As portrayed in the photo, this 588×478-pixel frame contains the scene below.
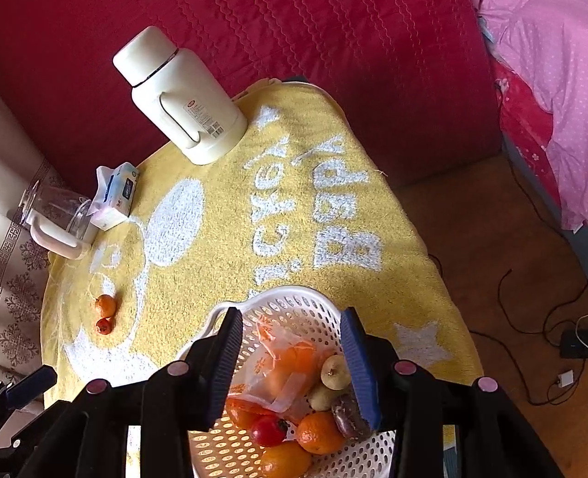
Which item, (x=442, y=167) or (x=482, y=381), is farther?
(x=442, y=167)

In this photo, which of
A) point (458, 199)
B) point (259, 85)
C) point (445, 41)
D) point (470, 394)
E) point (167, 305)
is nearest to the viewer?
point (470, 394)

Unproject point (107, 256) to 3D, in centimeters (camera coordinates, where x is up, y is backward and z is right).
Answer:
(-3.2, -45.8, -35.7)

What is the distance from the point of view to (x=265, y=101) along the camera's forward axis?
18.22 inches

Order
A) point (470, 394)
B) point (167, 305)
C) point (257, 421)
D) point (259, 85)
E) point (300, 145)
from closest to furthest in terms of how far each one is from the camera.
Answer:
point (470, 394)
point (257, 421)
point (167, 305)
point (300, 145)
point (259, 85)

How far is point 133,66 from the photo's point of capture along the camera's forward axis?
0.974 feet

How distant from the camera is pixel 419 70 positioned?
753 millimetres

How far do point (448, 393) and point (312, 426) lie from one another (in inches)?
5.89

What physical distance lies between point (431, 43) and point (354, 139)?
27.93 inches

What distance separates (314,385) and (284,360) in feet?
0.114

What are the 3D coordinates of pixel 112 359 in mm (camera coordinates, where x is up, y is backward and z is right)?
(-187, -348, -285)

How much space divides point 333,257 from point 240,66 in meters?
0.769

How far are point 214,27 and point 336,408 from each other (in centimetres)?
95.5

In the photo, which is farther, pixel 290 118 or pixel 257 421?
pixel 290 118

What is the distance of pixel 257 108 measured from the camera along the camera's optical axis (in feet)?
1.516

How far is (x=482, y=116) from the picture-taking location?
2.772 ft

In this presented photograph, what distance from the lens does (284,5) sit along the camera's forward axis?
635 millimetres

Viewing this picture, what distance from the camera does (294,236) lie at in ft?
1.020

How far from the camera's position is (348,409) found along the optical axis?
177mm

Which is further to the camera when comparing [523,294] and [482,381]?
[523,294]

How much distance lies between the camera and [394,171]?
1.034 m

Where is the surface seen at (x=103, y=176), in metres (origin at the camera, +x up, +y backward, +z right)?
(0.137, -0.498, -0.408)

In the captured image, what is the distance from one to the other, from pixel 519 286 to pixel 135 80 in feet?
3.729
